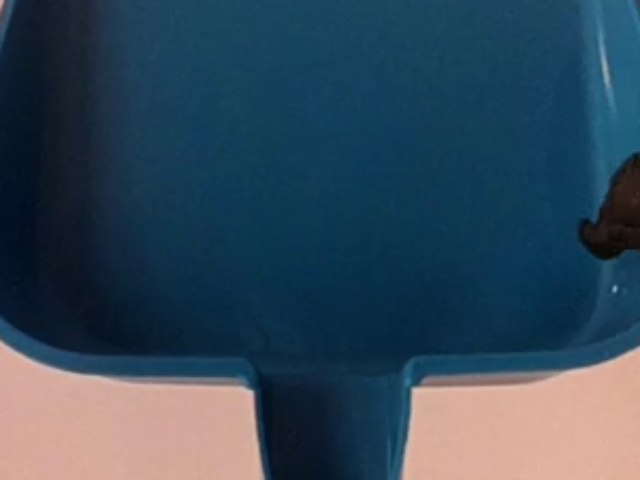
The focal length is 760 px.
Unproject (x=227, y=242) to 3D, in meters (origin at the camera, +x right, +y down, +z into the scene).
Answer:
(-0.016, 0.000, 0.126)

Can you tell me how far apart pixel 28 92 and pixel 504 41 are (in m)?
0.090

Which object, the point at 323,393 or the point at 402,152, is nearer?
the point at 323,393

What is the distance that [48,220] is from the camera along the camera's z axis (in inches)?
4.90

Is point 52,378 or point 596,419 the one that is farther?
point 52,378

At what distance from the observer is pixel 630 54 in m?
0.130

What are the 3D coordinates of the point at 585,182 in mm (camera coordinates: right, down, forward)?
(49, -10, 132)

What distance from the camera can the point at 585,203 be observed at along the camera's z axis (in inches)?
5.15

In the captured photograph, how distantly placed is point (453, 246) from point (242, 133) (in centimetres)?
4.2

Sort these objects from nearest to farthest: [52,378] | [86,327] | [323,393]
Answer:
[323,393] < [86,327] < [52,378]

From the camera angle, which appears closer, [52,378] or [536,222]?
[536,222]

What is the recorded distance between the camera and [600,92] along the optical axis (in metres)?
0.137

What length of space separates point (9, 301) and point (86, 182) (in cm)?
2.9

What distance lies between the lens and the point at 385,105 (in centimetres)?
13.6

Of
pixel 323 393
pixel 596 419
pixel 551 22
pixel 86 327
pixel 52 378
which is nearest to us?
pixel 323 393

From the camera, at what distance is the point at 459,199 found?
131mm

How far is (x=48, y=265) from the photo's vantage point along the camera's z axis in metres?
0.122

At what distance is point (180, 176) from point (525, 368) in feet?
0.224

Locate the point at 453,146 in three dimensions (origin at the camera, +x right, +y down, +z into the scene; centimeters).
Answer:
(2.4, -1.7, 13.4)

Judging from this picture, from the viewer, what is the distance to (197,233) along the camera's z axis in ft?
0.415

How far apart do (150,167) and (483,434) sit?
350mm

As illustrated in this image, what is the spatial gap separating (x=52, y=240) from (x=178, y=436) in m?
0.379

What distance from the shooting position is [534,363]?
0.307 feet
